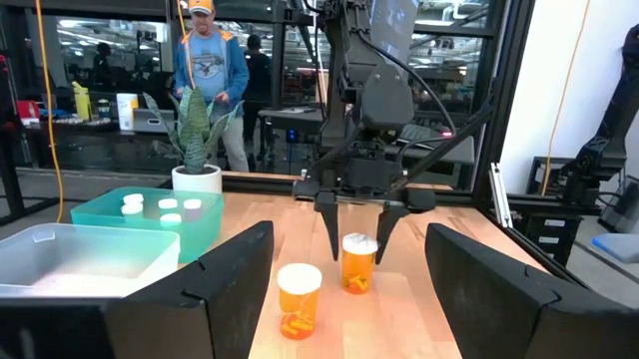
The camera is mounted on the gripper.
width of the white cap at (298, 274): 4.8 centimeters.
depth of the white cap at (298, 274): 35.1 centimeters.
